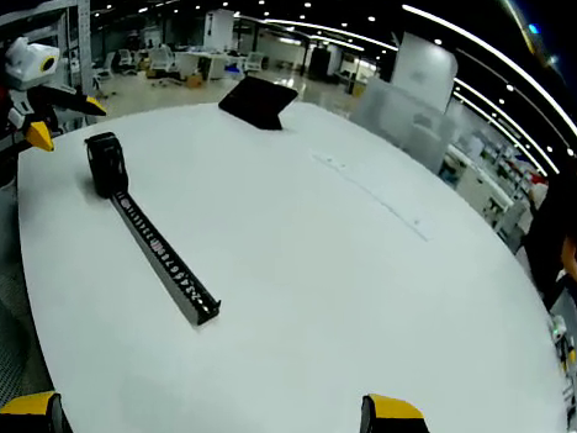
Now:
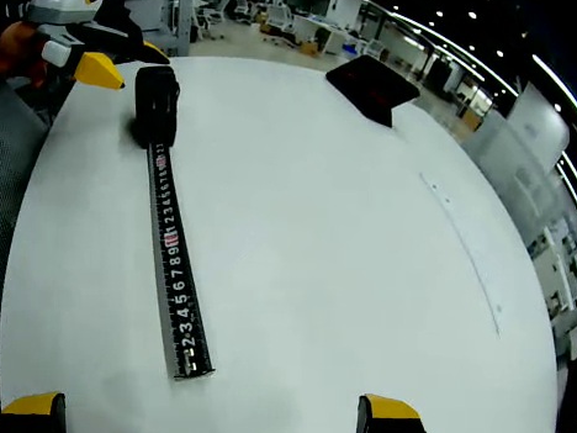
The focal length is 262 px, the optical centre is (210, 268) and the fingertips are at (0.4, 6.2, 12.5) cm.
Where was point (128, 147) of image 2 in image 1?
[94, 199]
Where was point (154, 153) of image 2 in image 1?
[118, 199]
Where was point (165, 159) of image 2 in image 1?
[128, 200]
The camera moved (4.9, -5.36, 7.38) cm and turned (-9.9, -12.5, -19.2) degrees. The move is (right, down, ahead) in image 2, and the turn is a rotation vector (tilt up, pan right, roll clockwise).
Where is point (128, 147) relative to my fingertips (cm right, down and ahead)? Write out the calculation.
Match in image 1: (94, 199)
Lens distortion: large, but it has little effect on this depth
Without the rotation = (94, 199) rotated by (9.9, 12.5, 19.2) degrees = (187, 128)
Disparity in x = 187 - 128 = 59 px
Pixels from centre = 187 - 210 = -23 px
Depth = (focal length × move right - pixels from centre × move ahead) / disparity = (262 × 4.9 - (-23) × 7.38) / 59 = (1283.8 - (-169.74)) / 59 = 1453.54 / 59 = 24.6 cm
Right of the camera ≈ -8.6 cm
Down from the camera ≈ -12.8 cm
From the fingertips = (right, down, depth) - fingertips = (-8.6, -12.8, 24.6) - (0.4, 6.2, 12.5) = (-9.0, -19.0, 12.1) cm
Between the fingers? no
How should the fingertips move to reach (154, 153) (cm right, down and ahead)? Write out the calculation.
Match in image 1: (118, 199)
Lens distortion: small
Without the rotation = (118, 199) rotated by (9.9, 12.5, 19.2) degrees = (209, 134)
Disparity in x = 209 - 154 = 55 px
Pixels from centre = 209 - 210 = -1 px
Depth = (focal length × move right - pixels from centre × move ahead) / disparity = (262 × 4.9 - (-1) × 7.38) / 55 = (1283.8 - (-7.38)) / 55 = 1291.18 / 55 = 23.5 cm
Right of the camera ≈ -5.4 cm
Down from the camera ≈ -11.3 cm
From the fingertips = (right, down, depth) - fingertips = (-5.4, -11.3, 23.5) - (0.4, 6.2, 12.5) = (-5.8, -17.5, 11.0) cm
Between the fingers? no
